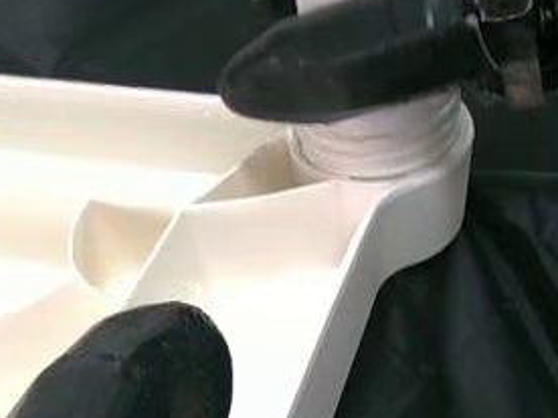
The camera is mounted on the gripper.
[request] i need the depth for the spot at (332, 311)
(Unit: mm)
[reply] 194 millimetres
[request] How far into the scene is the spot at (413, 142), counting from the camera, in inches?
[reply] 9 inches
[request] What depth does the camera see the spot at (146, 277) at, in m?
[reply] 0.21 metres
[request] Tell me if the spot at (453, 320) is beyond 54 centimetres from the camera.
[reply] nope
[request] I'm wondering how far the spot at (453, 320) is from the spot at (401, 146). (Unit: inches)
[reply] 2 inches
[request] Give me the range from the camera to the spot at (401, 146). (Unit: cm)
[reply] 22 centimetres
